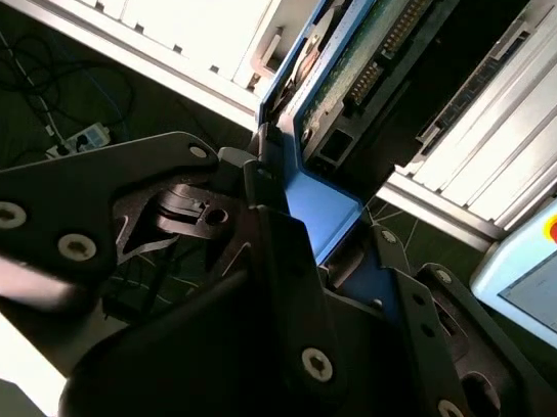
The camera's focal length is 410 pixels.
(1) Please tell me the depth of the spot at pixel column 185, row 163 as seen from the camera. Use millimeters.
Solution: 101 mm.
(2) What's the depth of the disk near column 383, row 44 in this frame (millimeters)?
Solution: 114 mm.
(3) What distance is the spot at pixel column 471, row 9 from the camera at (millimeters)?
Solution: 100 mm.
